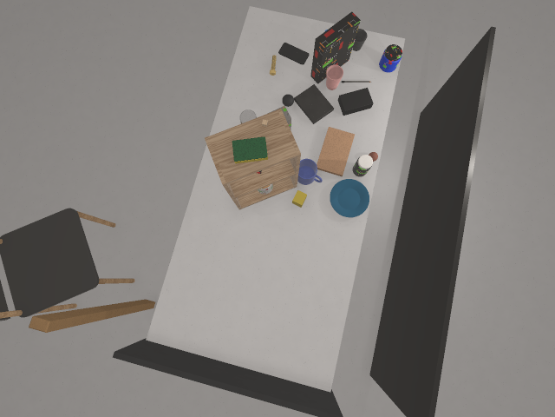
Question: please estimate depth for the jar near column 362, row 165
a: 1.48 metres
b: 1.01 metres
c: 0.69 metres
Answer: a: 1.48 metres

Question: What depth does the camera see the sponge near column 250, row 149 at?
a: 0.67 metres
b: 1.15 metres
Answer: b: 1.15 metres

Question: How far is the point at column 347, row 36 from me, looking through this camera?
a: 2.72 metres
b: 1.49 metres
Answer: b: 1.49 metres

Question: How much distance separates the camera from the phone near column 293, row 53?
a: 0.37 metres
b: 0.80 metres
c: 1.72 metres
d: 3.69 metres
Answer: c: 1.72 metres

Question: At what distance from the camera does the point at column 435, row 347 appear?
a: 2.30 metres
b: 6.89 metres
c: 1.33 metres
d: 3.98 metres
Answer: c: 1.33 metres

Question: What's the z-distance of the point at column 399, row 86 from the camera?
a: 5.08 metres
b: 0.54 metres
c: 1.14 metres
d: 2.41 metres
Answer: d: 2.41 metres

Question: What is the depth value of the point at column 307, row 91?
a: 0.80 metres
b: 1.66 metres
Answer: b: 1.66 metres

